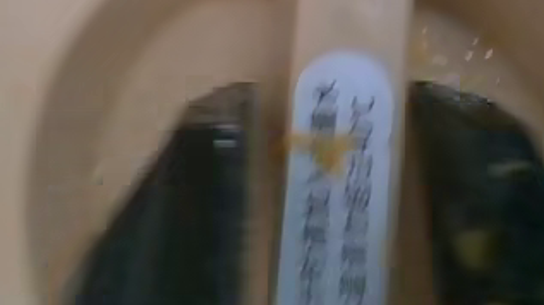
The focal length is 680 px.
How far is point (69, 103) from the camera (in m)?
0.102
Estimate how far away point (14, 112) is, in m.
0.096
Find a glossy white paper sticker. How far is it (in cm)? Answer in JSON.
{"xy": [337, 218], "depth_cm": 8.3}
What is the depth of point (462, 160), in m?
0.079
